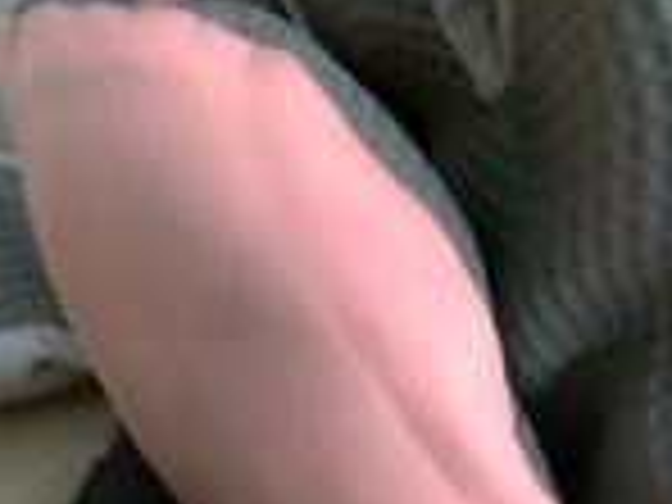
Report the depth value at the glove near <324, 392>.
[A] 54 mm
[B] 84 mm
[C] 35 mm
[A] 54 mm
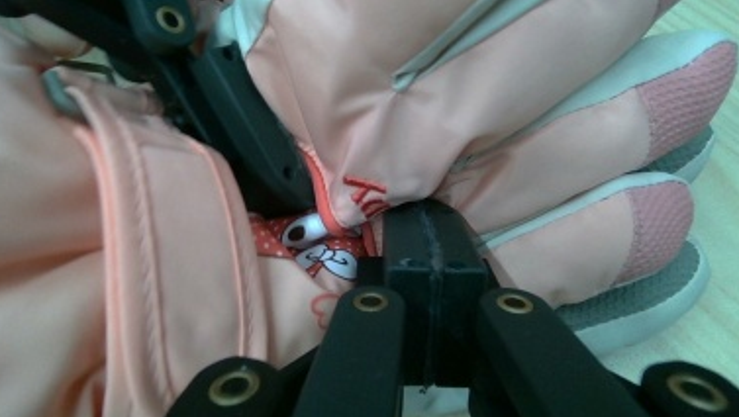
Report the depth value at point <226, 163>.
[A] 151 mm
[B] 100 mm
[B] 100 mm
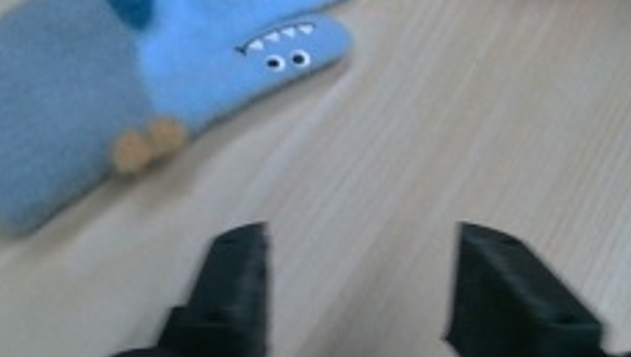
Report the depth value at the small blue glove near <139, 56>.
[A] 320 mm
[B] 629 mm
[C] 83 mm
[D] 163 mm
[D] 163 mm
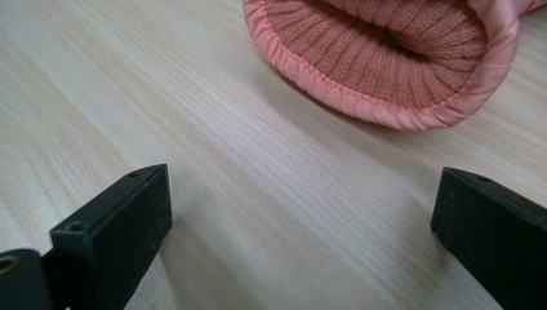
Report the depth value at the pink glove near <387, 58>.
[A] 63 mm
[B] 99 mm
[B] 99 mm
